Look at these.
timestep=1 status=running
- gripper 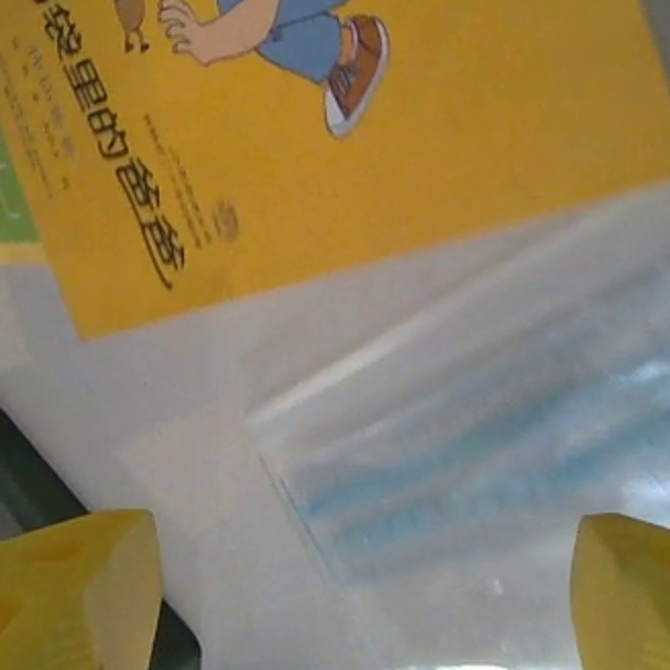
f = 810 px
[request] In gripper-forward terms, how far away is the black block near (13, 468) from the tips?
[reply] ~8.6 inches
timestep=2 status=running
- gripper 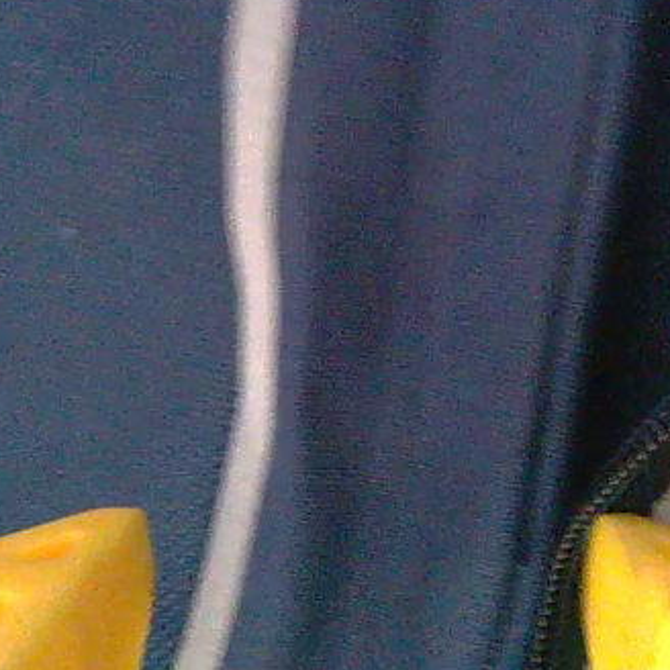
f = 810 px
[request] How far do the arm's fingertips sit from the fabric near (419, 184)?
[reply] ~1.9 inches
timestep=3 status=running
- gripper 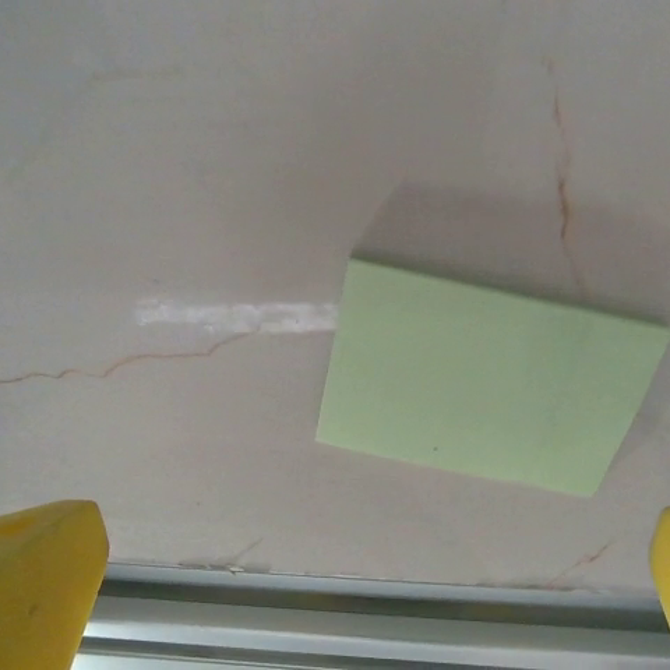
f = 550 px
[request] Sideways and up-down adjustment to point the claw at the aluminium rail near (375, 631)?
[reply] left: 0.0 inches, down: 3.8 inches
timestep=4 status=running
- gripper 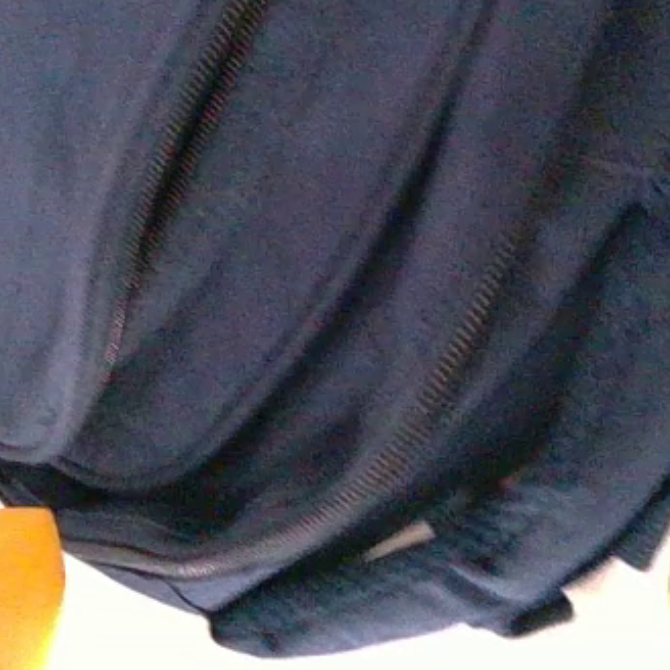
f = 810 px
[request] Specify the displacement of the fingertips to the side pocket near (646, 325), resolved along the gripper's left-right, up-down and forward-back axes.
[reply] right: 1.8 inches, up: 0.2 inches, forward: 1.7 inches
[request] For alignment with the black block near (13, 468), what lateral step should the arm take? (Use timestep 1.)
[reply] left: 6.4 inches
